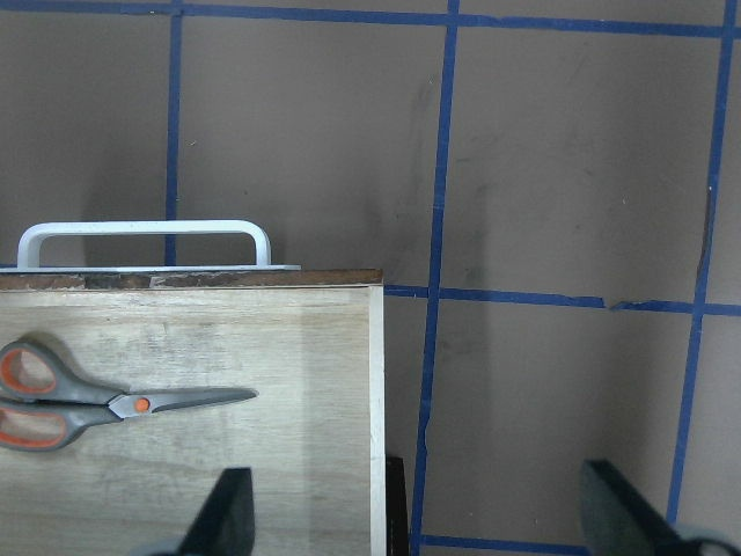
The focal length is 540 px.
With the gripper as reference, the white bar handle sits to the left.
The gripper's remaining advance to be level with the white bar handle is 20.8 centimetres.
